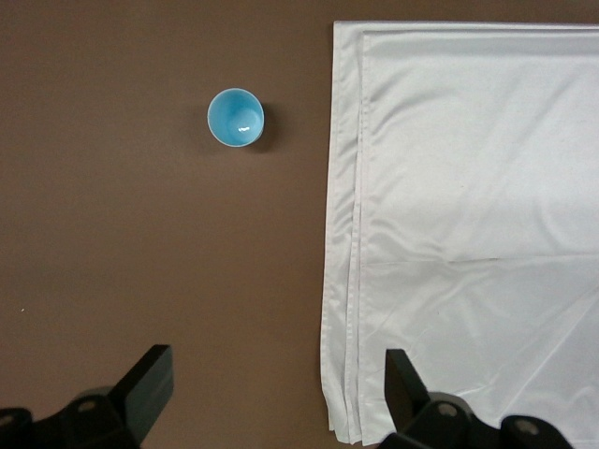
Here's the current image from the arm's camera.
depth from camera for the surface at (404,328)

That's 60.8 centimetres.

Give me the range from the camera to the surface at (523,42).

54.1 centimetres from the camera.

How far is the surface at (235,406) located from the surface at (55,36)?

Just about 66.4 centimetres.

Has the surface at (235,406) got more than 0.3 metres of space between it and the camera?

Yes

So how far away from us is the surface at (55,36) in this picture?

That's 54.8 centimetres.

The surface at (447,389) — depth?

62.3 centimetres from the camera.

